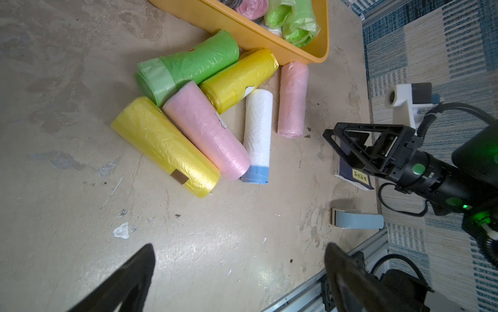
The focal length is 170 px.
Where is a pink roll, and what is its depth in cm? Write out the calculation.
Location: (189, 108)
Opposite edges: (176, 93), (243, 173)
Span in pixels = √((243 - 176)² + (173 - 93)²) = 104 px
Physical span ≈ 12.7 cm
Distance = focal length · physical span / span in pixels = 170 · 12.7 / 104 = 20.8 cm
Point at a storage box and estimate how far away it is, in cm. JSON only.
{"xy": [208, 14], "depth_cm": 22.7}
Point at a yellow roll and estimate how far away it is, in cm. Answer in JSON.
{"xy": [142, 125], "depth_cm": 18.4}
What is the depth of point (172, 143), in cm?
19.5
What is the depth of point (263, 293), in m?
0.306
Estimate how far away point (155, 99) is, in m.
0.201
